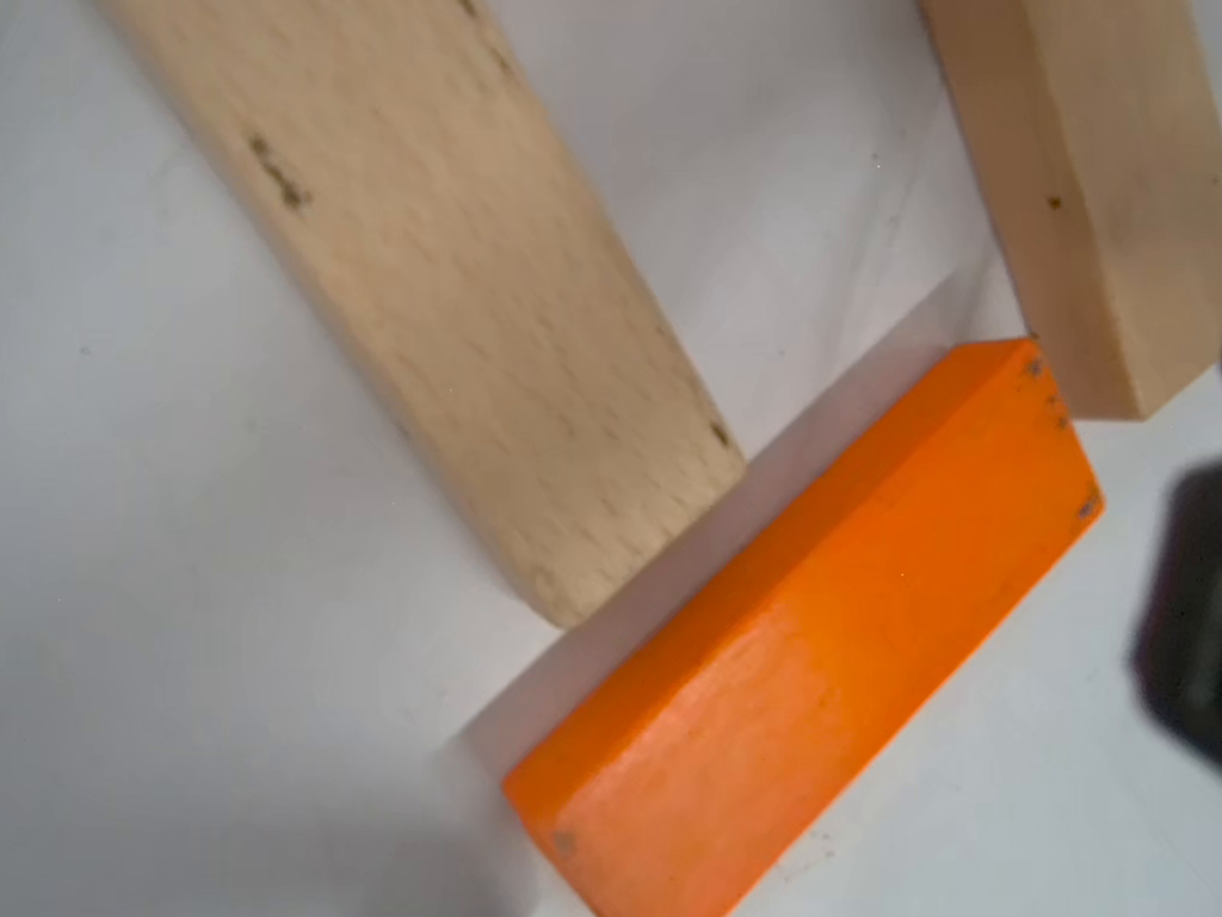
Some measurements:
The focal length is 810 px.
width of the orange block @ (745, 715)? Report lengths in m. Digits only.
0.030
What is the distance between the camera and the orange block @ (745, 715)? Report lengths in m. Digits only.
0.099
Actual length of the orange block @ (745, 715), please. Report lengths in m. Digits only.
0.087
